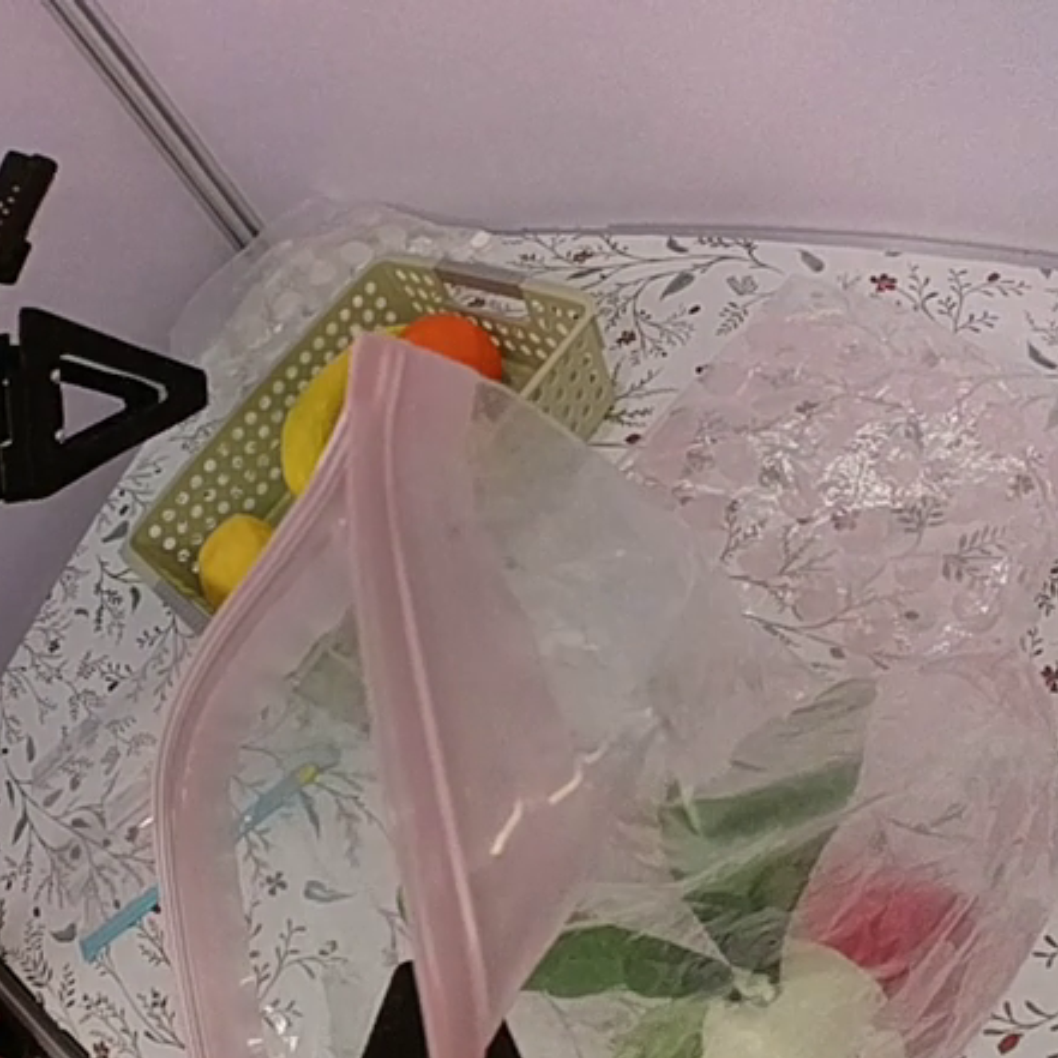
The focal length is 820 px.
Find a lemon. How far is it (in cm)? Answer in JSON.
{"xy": [219, 552], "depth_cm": 51.2}
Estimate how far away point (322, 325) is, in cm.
57.2
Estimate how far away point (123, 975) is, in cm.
45.2
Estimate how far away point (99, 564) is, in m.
0.676
